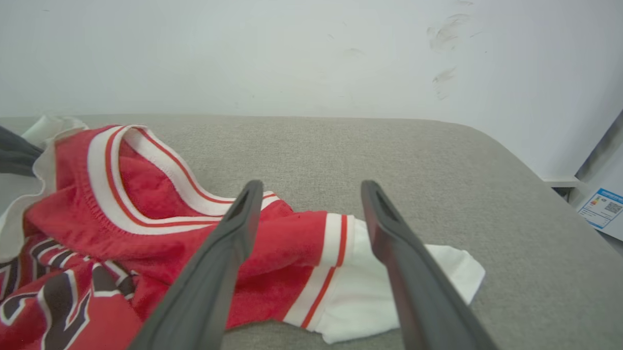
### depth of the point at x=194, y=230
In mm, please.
162

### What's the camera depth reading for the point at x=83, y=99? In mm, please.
583

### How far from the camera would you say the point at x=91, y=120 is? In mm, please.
387

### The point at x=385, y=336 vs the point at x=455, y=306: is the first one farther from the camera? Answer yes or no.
Yes.

